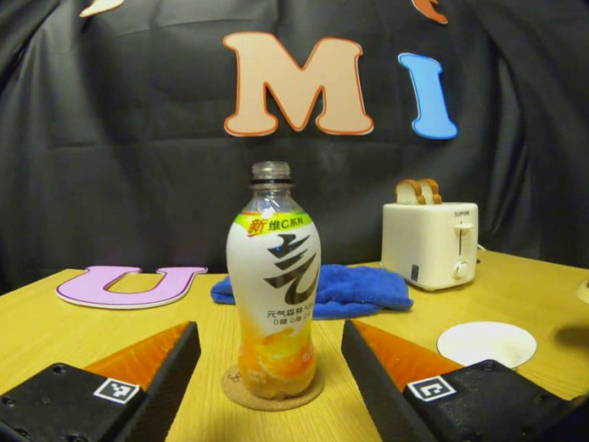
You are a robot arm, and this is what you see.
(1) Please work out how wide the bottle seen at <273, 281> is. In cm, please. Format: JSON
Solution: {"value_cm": 5.3}
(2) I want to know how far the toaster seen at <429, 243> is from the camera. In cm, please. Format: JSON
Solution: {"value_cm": 42.3}
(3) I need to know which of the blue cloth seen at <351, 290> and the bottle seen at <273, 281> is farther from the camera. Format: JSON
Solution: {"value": "blue cloth"}
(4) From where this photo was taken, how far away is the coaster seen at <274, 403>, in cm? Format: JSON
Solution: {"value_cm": 17.1}
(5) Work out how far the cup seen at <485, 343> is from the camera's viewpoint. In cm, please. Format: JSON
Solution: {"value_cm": 14.4}
